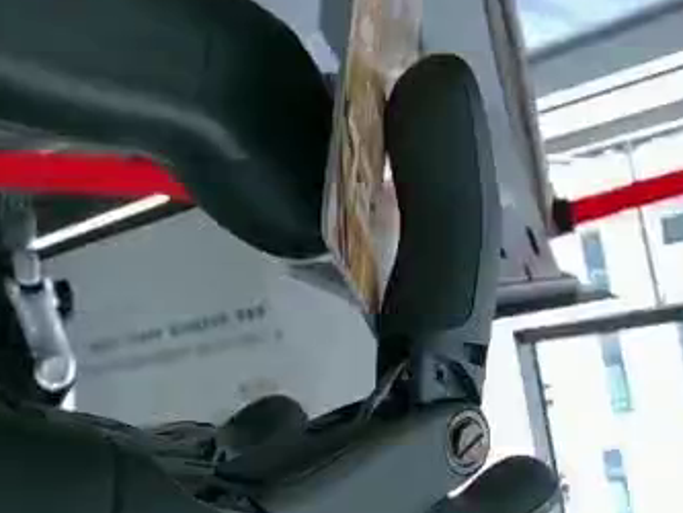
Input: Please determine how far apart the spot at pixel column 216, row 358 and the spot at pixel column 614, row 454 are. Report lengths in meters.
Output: 1.89
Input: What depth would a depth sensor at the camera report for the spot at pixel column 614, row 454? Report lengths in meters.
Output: 4.08
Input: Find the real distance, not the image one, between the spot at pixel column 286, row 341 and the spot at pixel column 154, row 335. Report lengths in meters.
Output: 0.82
